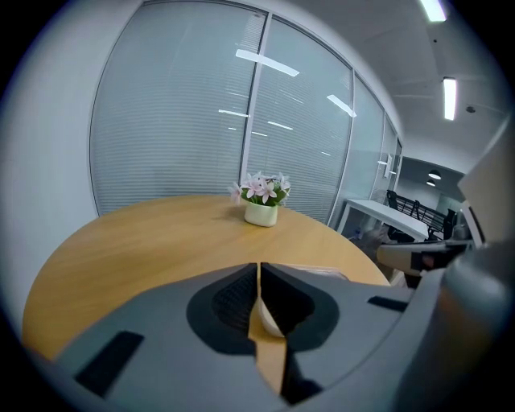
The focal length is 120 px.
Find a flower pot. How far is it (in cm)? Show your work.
Position in the image: (261, 213)
Opposite edges: (244, 212), (277, 217)
Apparent span = sqrt((277 - 244)^2 + (217 - 212)^2) = 33 px
True span: about 12.0 cm
Distance = focal length * true span / apparent span = 120 * 12.0 / 33 = 43.6 cm
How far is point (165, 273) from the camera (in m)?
0.19
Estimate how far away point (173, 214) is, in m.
0.41
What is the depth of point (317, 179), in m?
1.04
